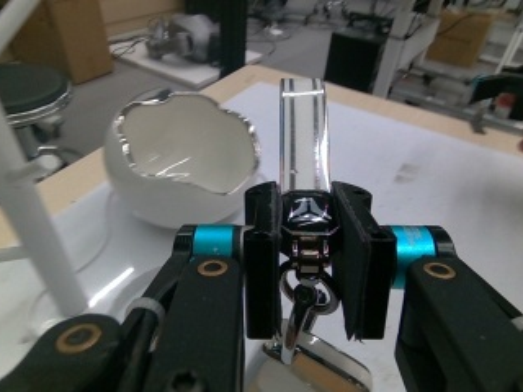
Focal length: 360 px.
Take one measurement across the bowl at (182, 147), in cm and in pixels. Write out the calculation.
True size ≈ 12.8 cm
Opposite edges: (105, 160), (259, 160)
Size in pixels = 259 - 105 = 154 px
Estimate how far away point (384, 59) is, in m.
2.00
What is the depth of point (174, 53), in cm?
234.8
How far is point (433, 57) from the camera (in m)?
2.86
